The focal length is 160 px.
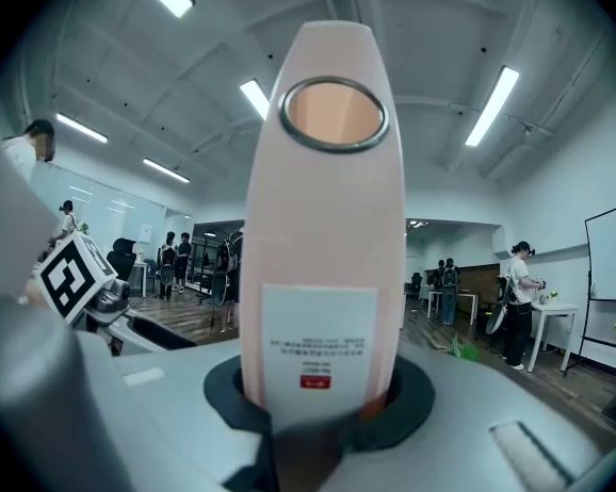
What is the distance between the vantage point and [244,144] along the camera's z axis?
3212 mm

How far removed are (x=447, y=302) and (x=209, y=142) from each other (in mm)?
6577

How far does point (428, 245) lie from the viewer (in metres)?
4.615

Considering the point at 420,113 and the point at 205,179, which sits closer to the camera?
the point at 420,113

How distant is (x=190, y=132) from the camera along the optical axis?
9.308 feet

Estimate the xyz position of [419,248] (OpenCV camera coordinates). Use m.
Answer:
(3.831, 0.074, 4.800)

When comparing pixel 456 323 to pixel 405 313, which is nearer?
pixel 456 323

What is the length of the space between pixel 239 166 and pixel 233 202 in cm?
101.4

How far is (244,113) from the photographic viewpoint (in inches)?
97.70

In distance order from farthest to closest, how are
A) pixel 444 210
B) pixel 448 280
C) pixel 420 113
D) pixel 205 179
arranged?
pixel 205 179 → pixel 448 280 → pixel 444 210 → pixel 420 113

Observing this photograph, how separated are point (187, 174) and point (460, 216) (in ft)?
23.856

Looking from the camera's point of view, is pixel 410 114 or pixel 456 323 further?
pixel 456 323

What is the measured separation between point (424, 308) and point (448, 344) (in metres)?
2.875

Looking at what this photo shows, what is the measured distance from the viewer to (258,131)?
9.256 ft

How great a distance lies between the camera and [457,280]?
2.647 metres

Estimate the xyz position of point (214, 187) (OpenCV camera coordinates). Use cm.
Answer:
(-298.4, -184.6, 466.1)

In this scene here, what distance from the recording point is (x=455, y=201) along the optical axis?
2201mm

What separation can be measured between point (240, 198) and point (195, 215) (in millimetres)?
2090

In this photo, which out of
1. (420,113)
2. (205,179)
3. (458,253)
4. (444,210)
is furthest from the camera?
(205,179)

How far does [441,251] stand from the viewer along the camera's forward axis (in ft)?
14.148

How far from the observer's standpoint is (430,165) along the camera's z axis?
8.122ft

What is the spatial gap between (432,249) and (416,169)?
3.303 meters

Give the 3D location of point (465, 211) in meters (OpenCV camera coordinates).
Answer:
(2.807, -0.655, 2.101)
